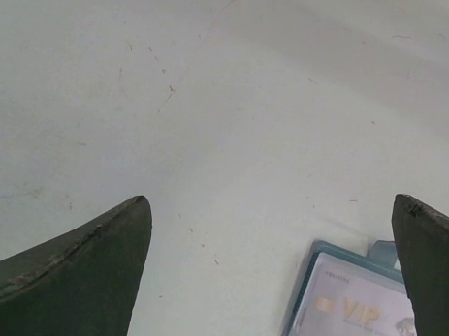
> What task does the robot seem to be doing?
Possibly reaching for a card holder
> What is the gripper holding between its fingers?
Nothing
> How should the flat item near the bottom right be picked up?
Grip it gently by its blue-grey rim so that it doesn't bend or get scratched.
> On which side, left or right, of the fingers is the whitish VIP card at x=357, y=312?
right
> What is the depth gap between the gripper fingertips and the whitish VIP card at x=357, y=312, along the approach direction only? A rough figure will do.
~20 millimeters
